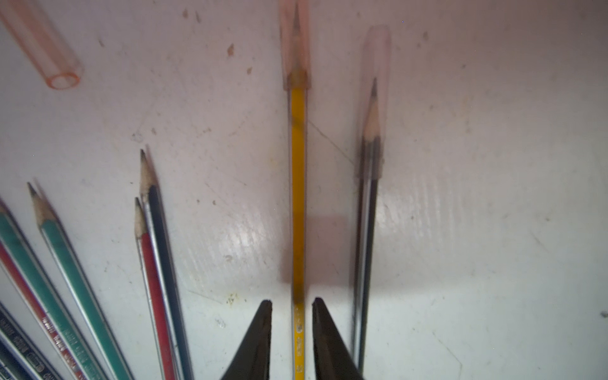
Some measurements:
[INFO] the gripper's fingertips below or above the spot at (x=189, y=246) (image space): below
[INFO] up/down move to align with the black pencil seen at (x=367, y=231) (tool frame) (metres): up: 0.029
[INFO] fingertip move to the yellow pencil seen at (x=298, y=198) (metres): right: 0.001, up: 0.043 and forward: 0.021
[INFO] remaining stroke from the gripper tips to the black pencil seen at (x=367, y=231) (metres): 0.017
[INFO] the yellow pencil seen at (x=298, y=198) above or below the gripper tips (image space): above
